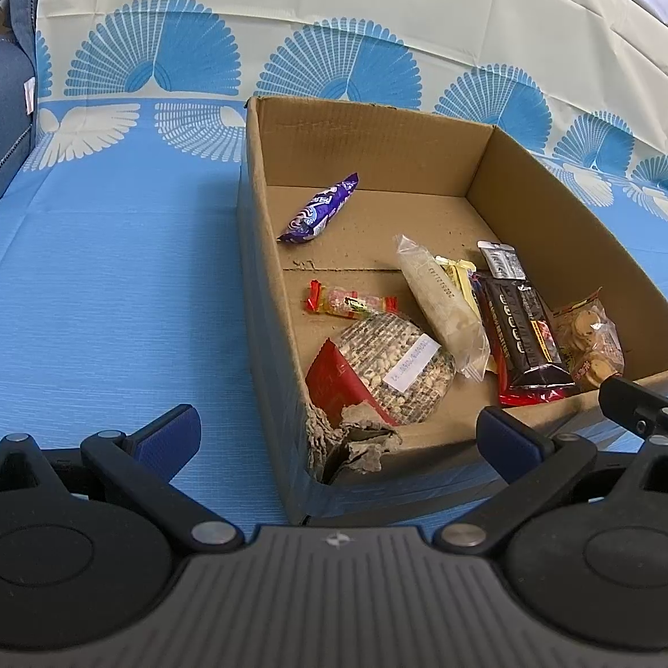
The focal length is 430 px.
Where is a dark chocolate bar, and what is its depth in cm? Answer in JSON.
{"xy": [524, 334], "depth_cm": 29.7}
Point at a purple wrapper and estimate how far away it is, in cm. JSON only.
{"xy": [319, 207], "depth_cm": 37.5}
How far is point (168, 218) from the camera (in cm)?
41.3
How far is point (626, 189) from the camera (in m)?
0.78
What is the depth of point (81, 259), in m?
0.35
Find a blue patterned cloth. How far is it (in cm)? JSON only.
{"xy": [85, 297], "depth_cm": 32.0}
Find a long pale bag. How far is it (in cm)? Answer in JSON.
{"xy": [442, 303], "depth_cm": 29.2}
